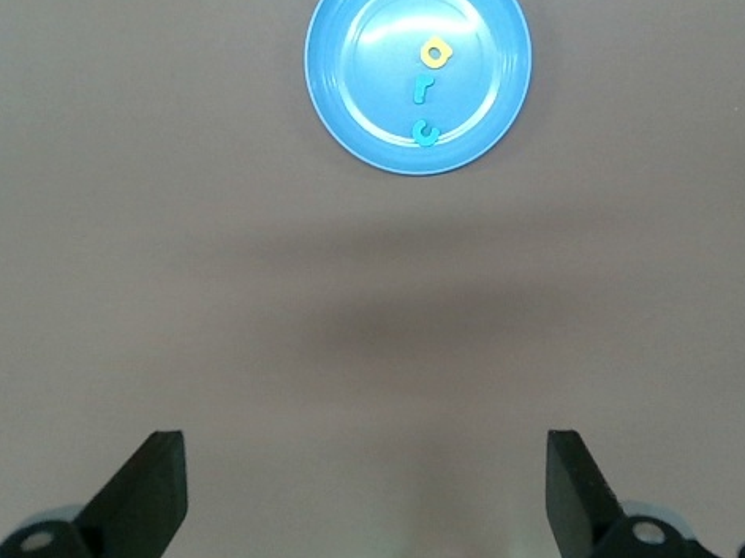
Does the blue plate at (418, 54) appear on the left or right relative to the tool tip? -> right
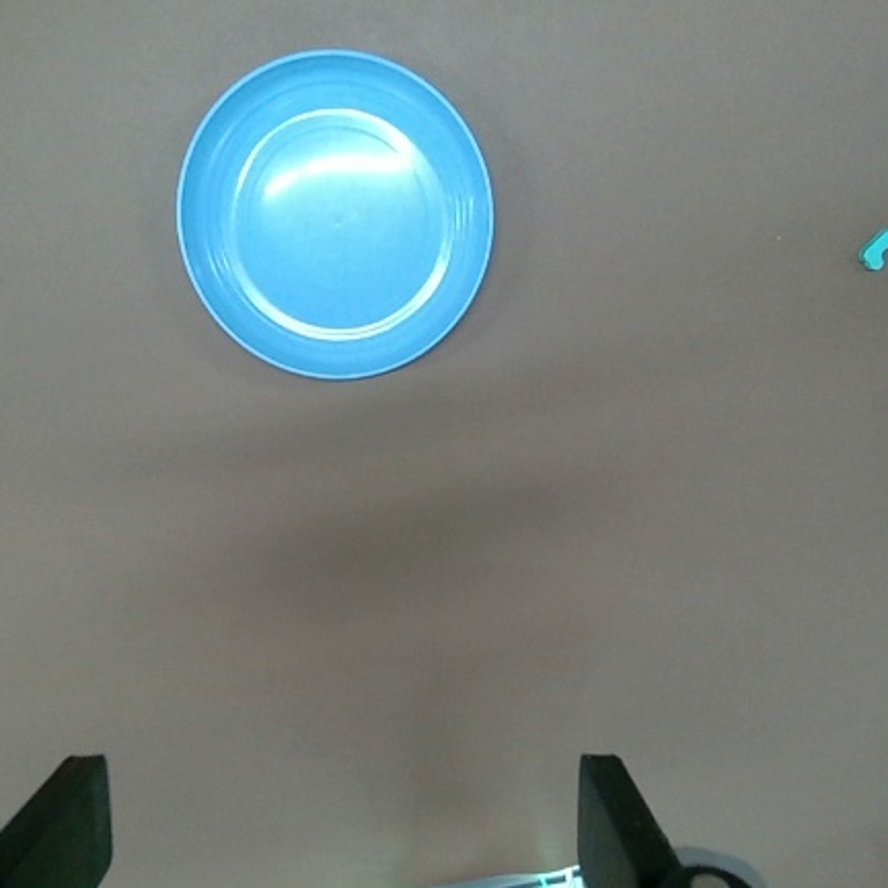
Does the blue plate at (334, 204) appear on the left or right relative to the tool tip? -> left
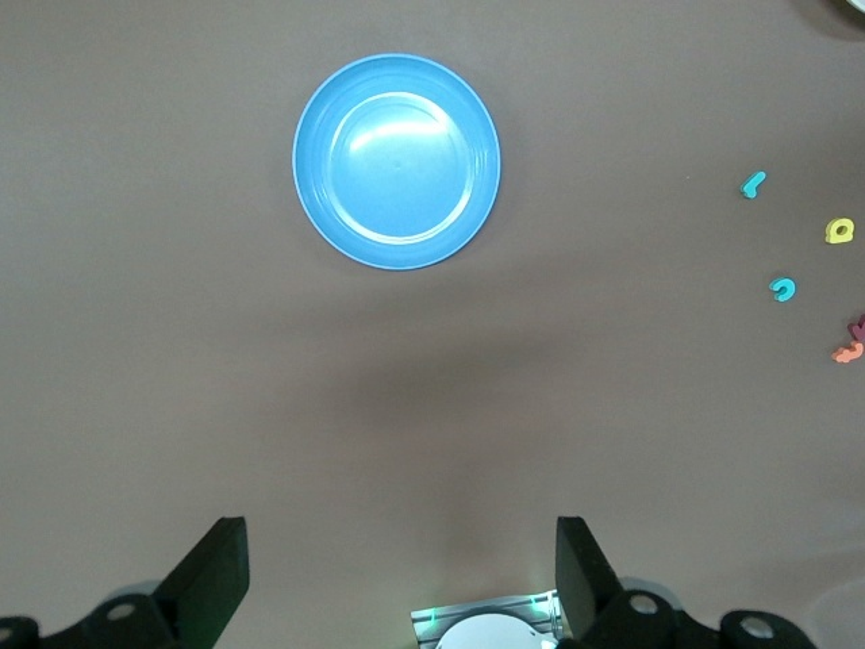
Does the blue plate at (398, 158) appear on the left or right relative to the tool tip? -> left
